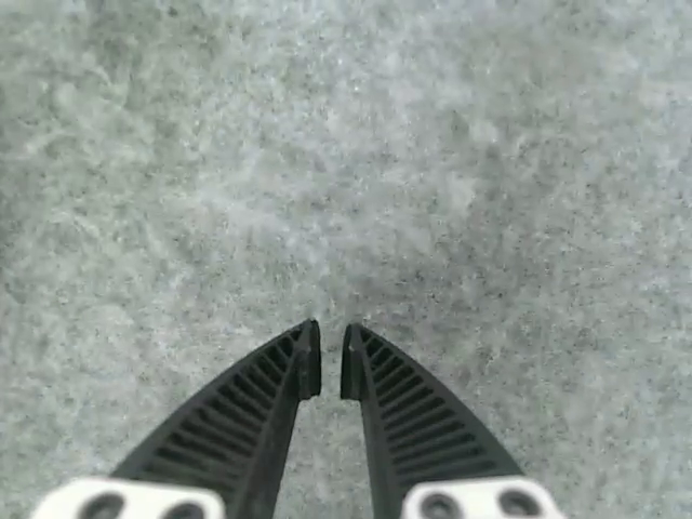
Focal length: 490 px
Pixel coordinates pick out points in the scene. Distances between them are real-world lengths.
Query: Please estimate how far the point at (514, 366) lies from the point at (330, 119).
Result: Approximately 4.1 in
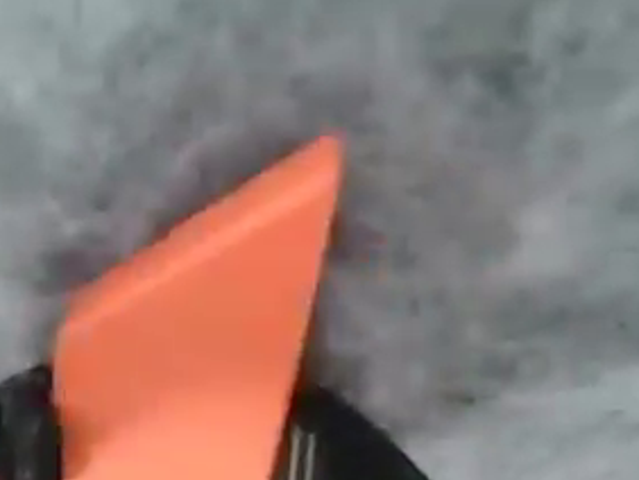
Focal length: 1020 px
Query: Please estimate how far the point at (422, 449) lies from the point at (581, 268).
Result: Approximately 1.1 in
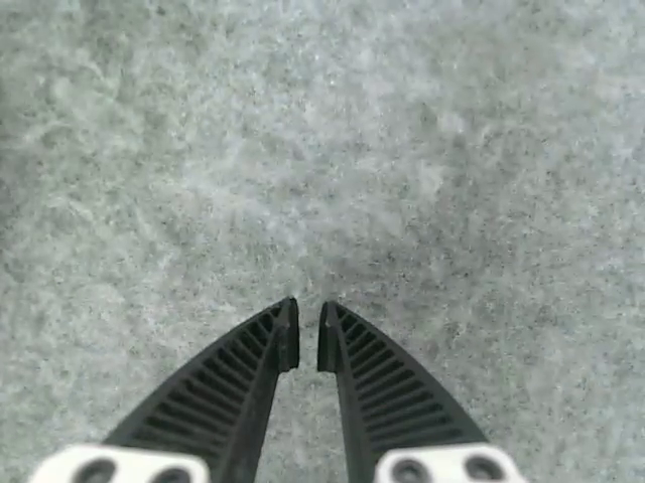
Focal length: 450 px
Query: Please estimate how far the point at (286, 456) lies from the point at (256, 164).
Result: Approximately 4.0 in
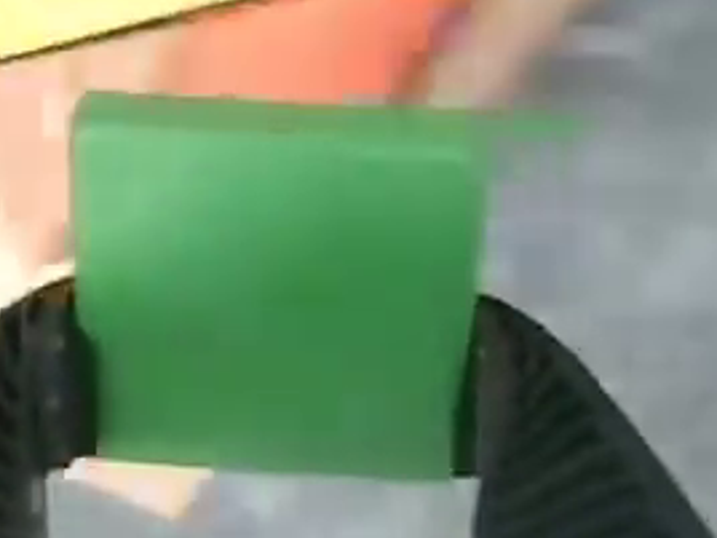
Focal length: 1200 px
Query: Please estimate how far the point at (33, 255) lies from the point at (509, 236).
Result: Approximately 2.8 in
